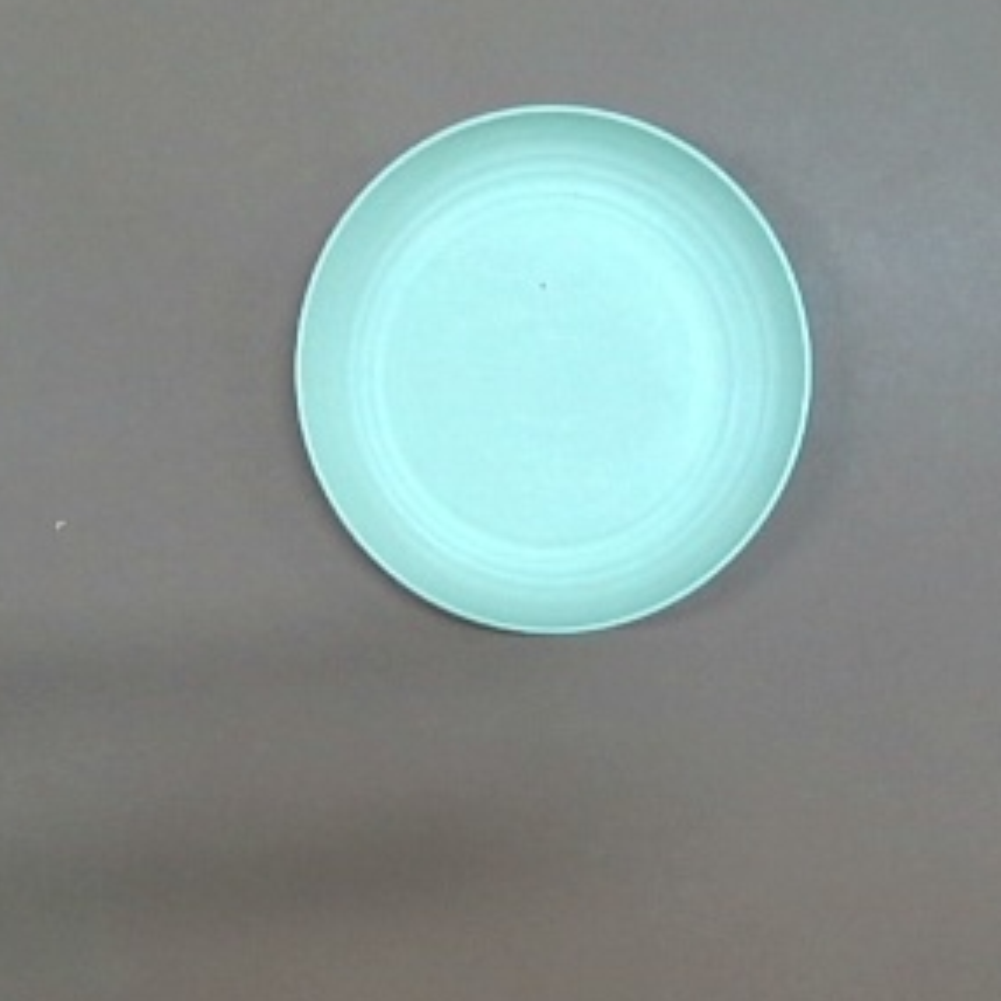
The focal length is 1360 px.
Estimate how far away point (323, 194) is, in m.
0.60
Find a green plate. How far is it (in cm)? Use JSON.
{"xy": [551, 334], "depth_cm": 60.7}
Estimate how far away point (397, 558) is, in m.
0.61
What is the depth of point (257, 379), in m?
0.62
